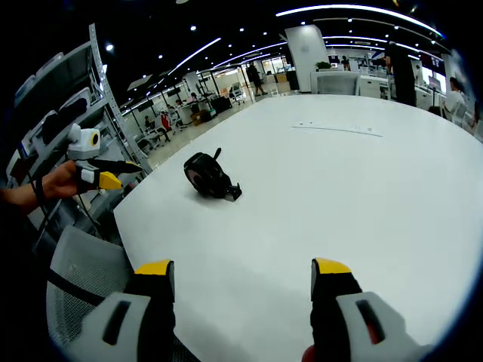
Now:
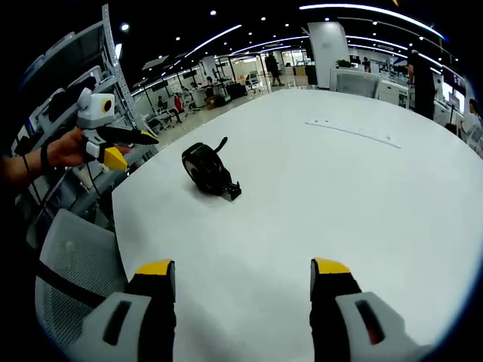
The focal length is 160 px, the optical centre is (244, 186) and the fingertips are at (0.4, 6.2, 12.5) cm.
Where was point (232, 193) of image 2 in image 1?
[234, 194]
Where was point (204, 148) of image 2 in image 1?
[204, 157]
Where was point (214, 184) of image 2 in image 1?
[216, 188]
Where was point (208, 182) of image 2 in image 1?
[211, 187]
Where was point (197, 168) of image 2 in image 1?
[200, 175]
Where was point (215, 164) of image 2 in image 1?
[216, 169]
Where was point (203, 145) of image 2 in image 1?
[203, 154]
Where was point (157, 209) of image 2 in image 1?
[161, 219]
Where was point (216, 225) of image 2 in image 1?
[218, 229]
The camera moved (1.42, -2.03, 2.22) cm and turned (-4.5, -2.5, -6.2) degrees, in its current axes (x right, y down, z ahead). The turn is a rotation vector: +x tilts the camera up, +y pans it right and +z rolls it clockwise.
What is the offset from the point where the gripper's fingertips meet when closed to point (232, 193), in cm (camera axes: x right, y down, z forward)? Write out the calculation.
Same point in image 1: (234, 194)
Lens distortion: small
With the camera's turn undone = (234, 194) rotated by (4.5, 2.5, 6.2) degrees = (241, 181)
Parallax in y = 181 − 193 = -12 px
Pixels from centre = 181 − 186 = -5 px
Depth = (focal length × move down − pixels from centre × move ahead) ÷ parallax = (160 × (-2.03) − (-5) × 2.22) ÷ (-12) = (-324.8 − (-11.1)) ÷ (-12) = -313.7 ÷ (-12) = 26.1 cm
Right of the camera = (x − centre x) × depth ÷ focal length = (232 − 244) × 26.1 ÷ 160 = -2.0 cm
Down from the camera = (y − centre y) × depth ÷ focal length = (193 − 186) × 26.1 ÷ 160 = 1.1 cm
From the fingertips = (right, down, depth) − fingertips = (-2.0, 1.1, 26.1) − (0.4, 6.2, 12.5) = (-2.4, -5.1, 13.6) cm
Between the fingers? no
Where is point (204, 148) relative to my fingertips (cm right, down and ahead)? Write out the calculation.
Same point in image 1: (204, 157)
Lens distortion: small
With the camera's turn undone = (204, 157) rotated by (4.5, 2.5, 6.2) degrees = (215, 140)
Parallax in x = 215 − 204 = 11 px
Pixels from centre = 215 − 244 = -29 px
Depth = (focal length × move right − pixels from centre × move ahead) ÷ parallax = (160 × 1.42 − (-29) × 2.22) ÷ 11 = (227.2 − (-64.38)) ÷ 11 = 291.58 ÷ 11 = 26.5 cm
Right of the camera ≈ -6.8 cm
Down from the camera ≈ -6.6 cm
From the fingertips = (right, down, depth) − fingertips = (-6.8, -6.6, 26.5) − (0.4, 6.2, 12.5) = (-7.2, -12.8, 14.0) cm
Between the fingers? no
